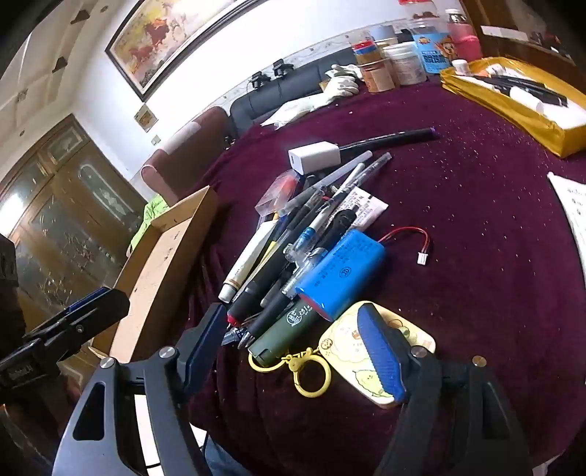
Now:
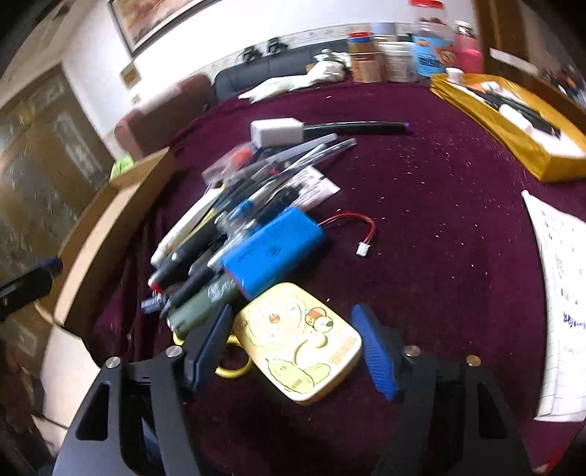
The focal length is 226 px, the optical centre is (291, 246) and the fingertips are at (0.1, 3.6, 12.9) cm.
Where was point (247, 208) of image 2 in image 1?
[310, 235]
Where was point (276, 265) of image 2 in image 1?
[350, 285]
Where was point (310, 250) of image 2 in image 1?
[376, 267]
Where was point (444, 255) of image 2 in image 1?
[492, 251]
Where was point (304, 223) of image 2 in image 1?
[367, 242]
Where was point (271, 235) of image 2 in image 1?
[340, 258]
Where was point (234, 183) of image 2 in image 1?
[288, 213]
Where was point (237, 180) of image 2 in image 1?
[290, 209]
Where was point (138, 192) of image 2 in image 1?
[188, 232]
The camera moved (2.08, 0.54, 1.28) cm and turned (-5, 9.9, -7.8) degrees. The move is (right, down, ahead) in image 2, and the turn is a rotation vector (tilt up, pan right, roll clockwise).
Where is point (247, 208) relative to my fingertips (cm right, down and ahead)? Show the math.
In image 1: (310, 235)
Lens distortion: small
Without the rotation = (310, 235) rotated by (5, -9.9, 7.8) degrees = (274, 215)
Parallax in x = 274 - 247 = 27 px
Pixels from centre = 274 - 291 = -17 px
Depth = (focal length * move right - pixels from centre * move ahead) / parallax = (226 * 2.08 - (-17) * 1.28) / 27 = (470.08 - (-21.76)) / 27 = 491.84 / 27 = 18.2 cm
Right of the camera: about -3.7 cm
Down from the camera: about -3.2 cm
From the fingertips = (right, down, depth) - fingertips = (-3.7, -3.2, 18.2) - (0.1, 3.6, 12.9) = (-3.8, -6.8, 5.3) cm
Would the fingertips close on that exact spot? no
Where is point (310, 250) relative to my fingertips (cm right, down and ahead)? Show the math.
In image 1: (376, 267)
Lens distortion: too large to triangulate
Depth: about 15.8 cm
Right of the camera = (x - centre x) * depth / focal length = (310 - 291) * 15.8 / 226 = 1.3 cm
Down from the camera = (y - centre y) * depth / focal length = (250 - 246) * 15.8 / 226 = 0.3 cm
From the fingertips = (right, down, depth) - fingertips = (1.3, 0.3, 15.8) - (0.1, 3.6, 12.9) = (1.2, -3.3, 2.9) cm
Would the fingertips close on that exact spot? no
